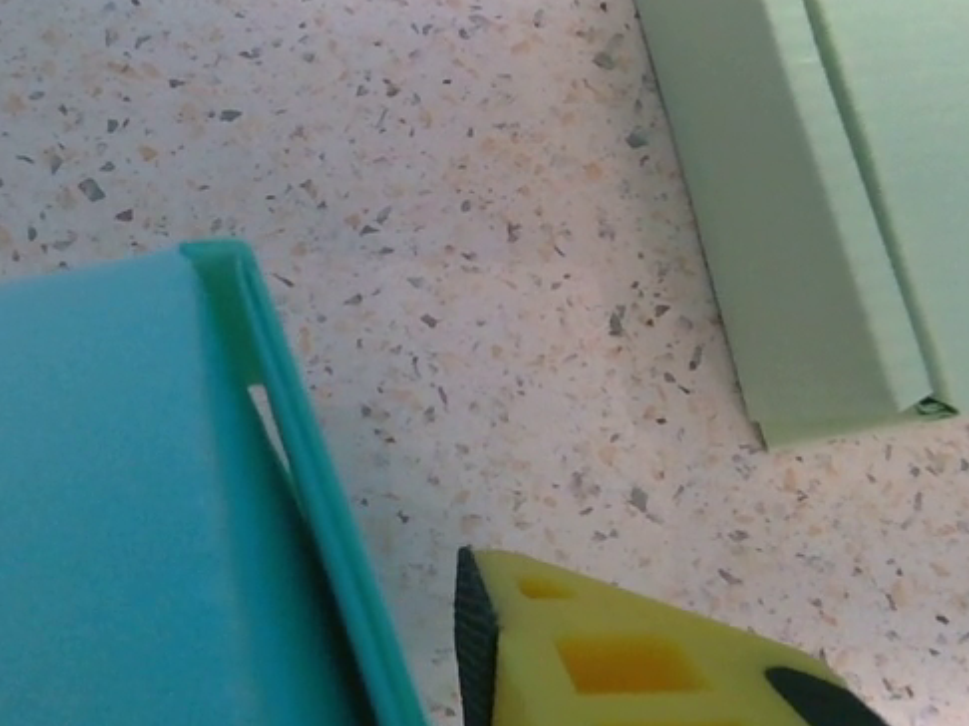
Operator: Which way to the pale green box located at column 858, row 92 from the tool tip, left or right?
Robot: right
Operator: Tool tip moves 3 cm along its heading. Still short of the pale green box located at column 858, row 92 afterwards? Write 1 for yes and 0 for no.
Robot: 1
